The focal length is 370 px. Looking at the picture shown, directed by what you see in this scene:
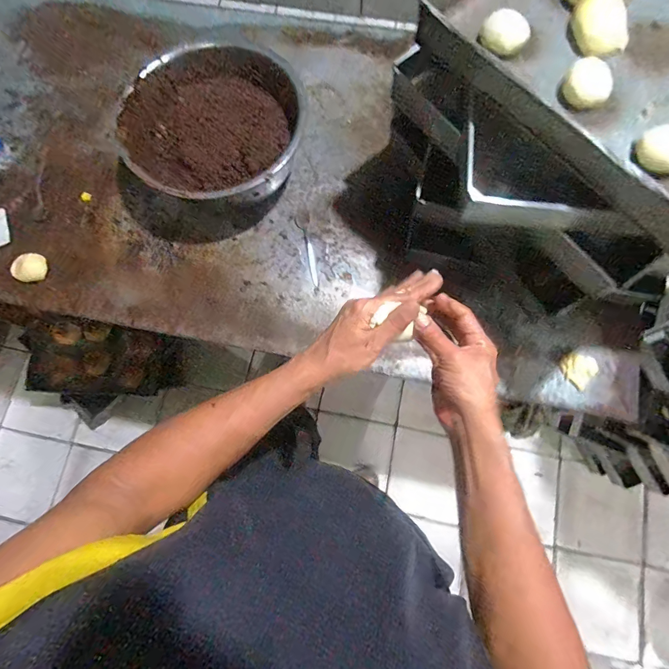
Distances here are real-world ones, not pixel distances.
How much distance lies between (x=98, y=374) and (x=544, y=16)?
156.4 cm

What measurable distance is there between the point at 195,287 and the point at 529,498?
1409 millimetres

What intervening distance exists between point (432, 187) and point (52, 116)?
0.842 metres

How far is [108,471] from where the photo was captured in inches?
13.60

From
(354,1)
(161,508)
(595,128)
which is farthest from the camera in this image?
(354,1)

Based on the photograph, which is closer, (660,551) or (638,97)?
(638,97)

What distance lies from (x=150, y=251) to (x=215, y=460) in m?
0.555

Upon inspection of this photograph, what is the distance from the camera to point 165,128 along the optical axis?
2.381ft

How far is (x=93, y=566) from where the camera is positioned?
0.743ft

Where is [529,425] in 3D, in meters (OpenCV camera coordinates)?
(0.447, 0.208, 0.843)

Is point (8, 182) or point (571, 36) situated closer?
point (571, 36)

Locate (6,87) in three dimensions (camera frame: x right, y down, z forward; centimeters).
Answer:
(-75.6, -56.8, 84.5)

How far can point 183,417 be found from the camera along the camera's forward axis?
0.379m

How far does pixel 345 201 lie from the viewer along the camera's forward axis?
0.766 meters

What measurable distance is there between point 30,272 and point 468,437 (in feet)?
2.803

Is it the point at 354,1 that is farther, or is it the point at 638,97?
the point at 354,1

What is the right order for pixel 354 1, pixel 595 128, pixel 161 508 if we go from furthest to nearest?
1. pixel 354 1
2. pixel 595 128
3. pixel 161 508

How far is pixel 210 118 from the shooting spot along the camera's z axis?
733mm

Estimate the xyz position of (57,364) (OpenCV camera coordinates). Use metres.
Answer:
(-0.992, 0.109, 1.315)

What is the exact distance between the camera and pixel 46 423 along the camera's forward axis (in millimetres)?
1373

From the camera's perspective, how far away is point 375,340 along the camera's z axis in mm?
379

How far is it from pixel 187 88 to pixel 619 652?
206.5cm

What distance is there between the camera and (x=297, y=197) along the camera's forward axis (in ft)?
2.519
